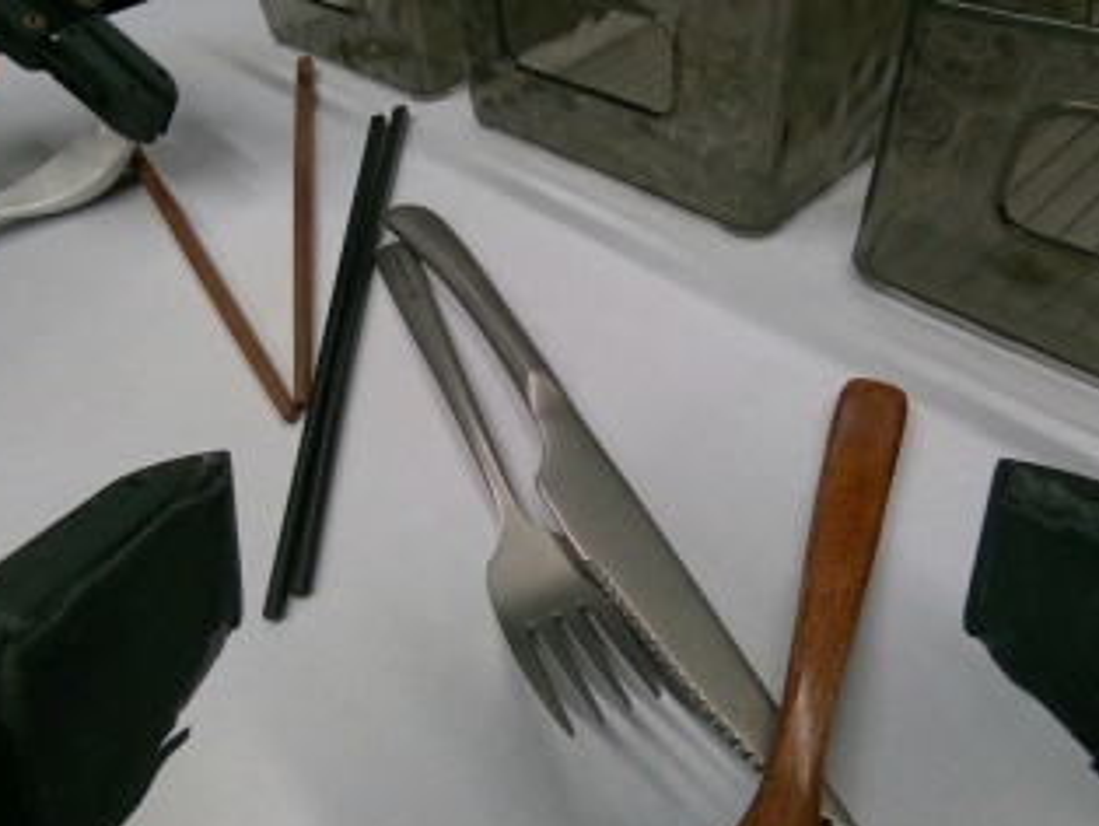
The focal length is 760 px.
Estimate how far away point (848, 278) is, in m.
0.224
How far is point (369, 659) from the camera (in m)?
0.166
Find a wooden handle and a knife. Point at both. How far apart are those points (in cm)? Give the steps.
Wooden handle: at (866, 428), depth ~ 17.9 cm
Knife: at (631, 561), depth ~ 16.8 cm
Gap in the image plane ~ 6.4 cm
Depth gap = 17.9 - 16.8 = 1.1 cm
Straight-line distance = sqrt(gap in the image plane**2 + depth gap**2) = sqrt(6.4**2 + 1.1**2) = 6.5 cm
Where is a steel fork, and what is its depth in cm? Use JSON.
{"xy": [558, 617], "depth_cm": 16.3}
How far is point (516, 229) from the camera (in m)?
0.266
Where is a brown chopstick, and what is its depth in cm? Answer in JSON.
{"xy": [183, 229], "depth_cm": 29.7}
